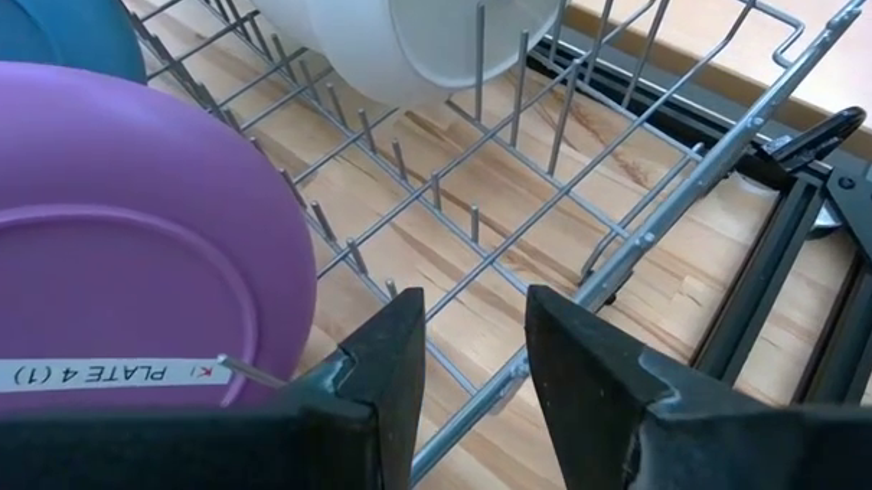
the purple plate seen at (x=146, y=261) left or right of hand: left
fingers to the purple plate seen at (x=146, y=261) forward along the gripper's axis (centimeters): 4.5
